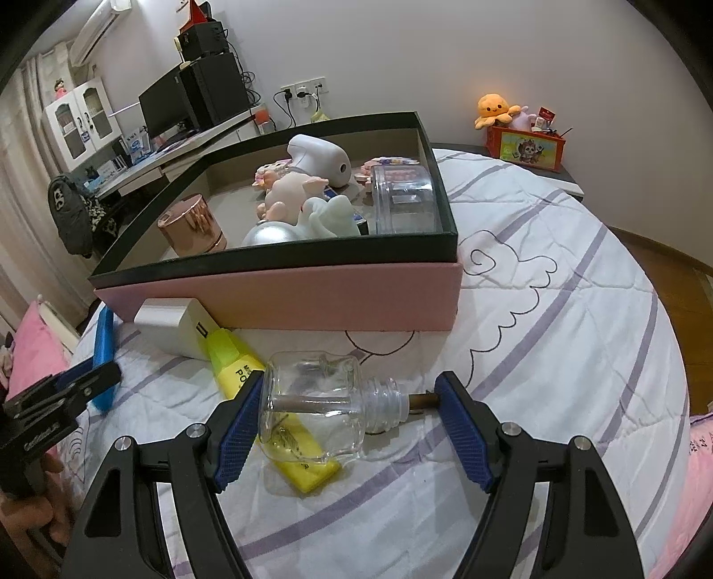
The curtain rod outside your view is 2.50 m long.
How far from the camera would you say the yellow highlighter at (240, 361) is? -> Roughly 13.1 centimetres from the viewpoint.
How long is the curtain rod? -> 2.50 m
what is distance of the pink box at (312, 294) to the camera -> Approximately 12.5 centimetres.
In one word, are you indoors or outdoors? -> indoors
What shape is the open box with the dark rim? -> rectangular
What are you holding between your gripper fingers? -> a small clear bottle
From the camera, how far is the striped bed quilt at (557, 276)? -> The depth is 13.7 centimetres.
